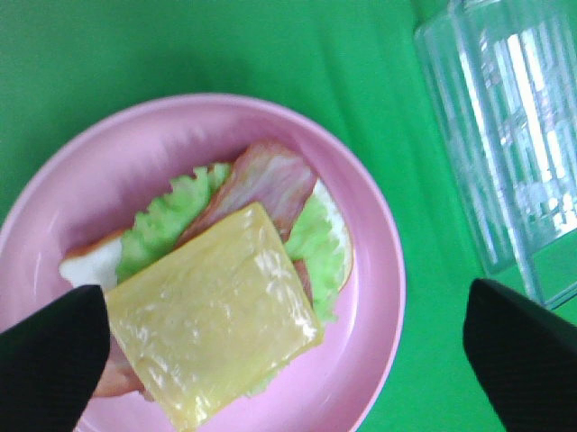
- Please say whether the pink plate at pixel x=105, y=175 appears left or right of the cheese square at pixel x=217, y=315 in the photo.
a) left b) right
- a)
- With respect to the pink plate at pixel x=105, y=175, is the bacon strip at pixel x=271, y=175 on the right or the left as seen in the photo?
a) left b) right
- b)
- To get the bacon strip at pixel x=271, y=175 to the cheese square at pixel x=217, y=315, which way does it have to go in the frame: down or up?
a) up b) down
- b)
- I need the image direction: is the pink plate at pixel x=105, y=175 up or down from the cheese square at pixel x=217, y=315 in this shot?
a) down b) up
- b)
